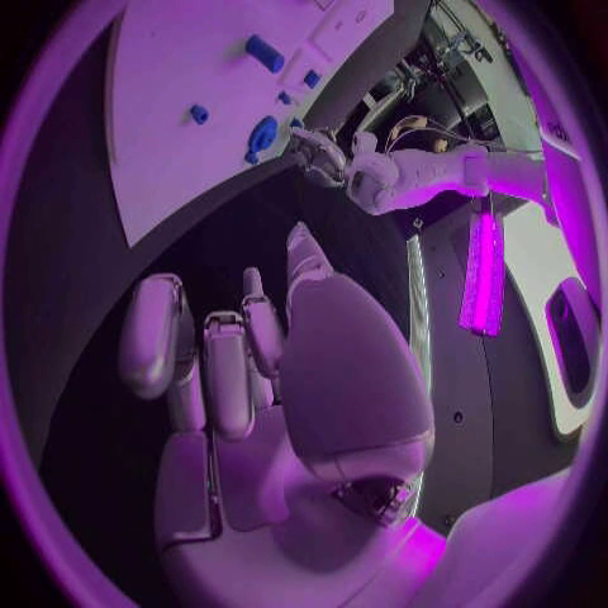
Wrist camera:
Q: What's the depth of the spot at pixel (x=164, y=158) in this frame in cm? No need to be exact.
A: 12
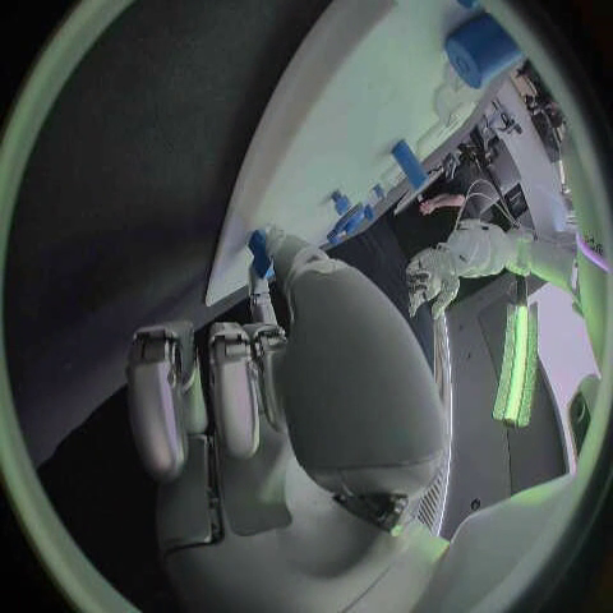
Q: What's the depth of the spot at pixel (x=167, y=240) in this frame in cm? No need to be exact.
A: 7
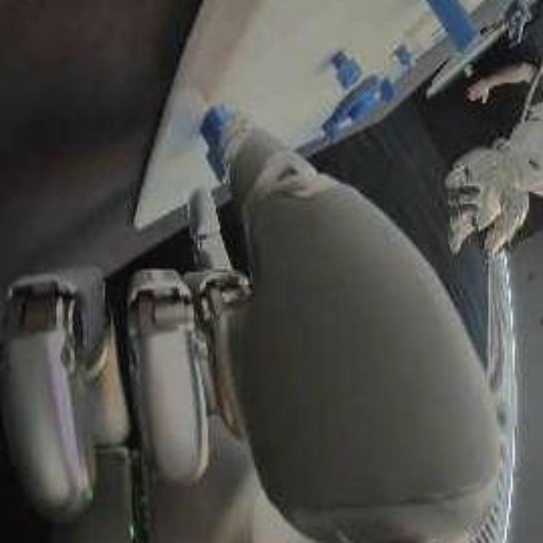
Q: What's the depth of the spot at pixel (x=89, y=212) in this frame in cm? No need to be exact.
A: 13
